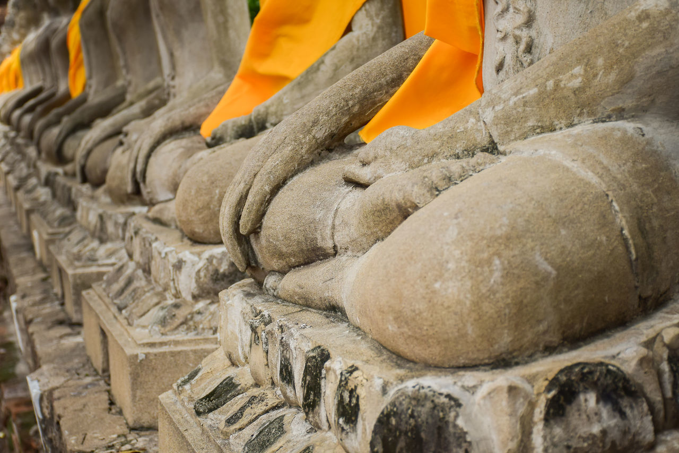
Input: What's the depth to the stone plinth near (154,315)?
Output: Roughly 292.5 cm
